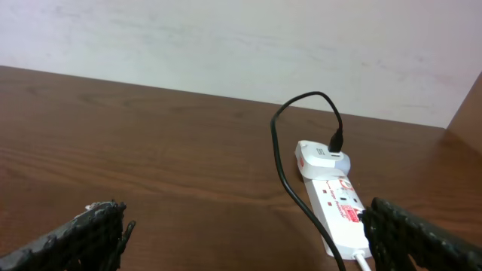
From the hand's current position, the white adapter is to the right.
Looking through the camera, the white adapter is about 33.4 cm away.
